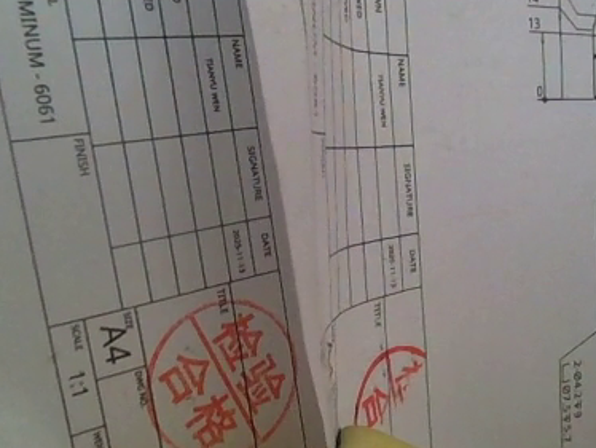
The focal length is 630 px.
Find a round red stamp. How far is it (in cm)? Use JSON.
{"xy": [222, 362], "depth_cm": 9.5}
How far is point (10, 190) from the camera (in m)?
0.080
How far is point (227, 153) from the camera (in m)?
0.093
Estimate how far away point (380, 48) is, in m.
0.105
